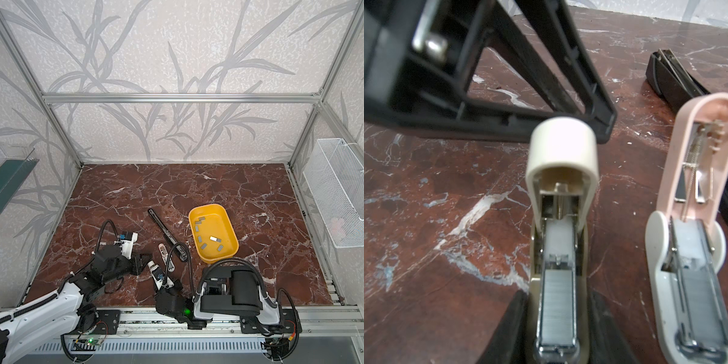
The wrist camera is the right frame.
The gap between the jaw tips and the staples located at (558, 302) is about 27mm.
